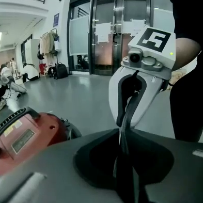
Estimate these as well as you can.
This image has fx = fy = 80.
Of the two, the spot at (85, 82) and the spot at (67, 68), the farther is the spot at (67, 68).
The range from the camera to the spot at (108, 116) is 0.81 m.
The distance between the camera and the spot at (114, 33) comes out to 1.44 m.
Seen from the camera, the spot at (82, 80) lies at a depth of 1.85 m.
